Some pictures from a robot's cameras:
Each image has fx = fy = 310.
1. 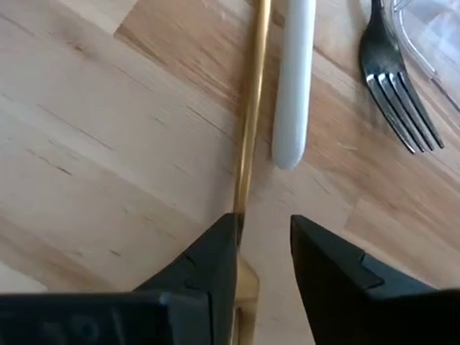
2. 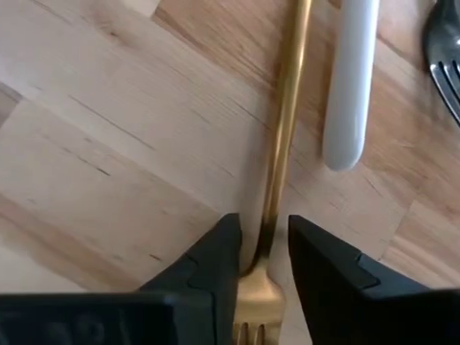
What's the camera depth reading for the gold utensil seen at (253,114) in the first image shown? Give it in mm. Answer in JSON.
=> {"answer_mm": 123}
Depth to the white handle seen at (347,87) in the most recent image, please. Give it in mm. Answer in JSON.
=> {"answer_mm": 102}
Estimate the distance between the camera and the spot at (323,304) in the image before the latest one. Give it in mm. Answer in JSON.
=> {"answer_mm": 75}
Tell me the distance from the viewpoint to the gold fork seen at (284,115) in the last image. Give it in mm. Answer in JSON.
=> {"answer_mm": 107}
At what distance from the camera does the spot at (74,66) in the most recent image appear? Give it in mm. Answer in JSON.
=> {"answer_mm": 99}
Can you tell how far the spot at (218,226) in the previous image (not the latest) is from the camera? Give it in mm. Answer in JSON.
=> {"answer_mm": 93}
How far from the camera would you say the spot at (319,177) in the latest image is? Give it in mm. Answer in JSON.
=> {"answer_mm": 112}
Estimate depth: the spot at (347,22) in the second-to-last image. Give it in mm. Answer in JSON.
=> {"answer_mm": 136}
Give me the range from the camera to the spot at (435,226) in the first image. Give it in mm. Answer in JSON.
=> {"answer_mm": 137}
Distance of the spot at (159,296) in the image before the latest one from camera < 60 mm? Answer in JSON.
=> {"answer": true}
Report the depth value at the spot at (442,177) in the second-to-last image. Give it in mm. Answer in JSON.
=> {"answer_mm": 139}
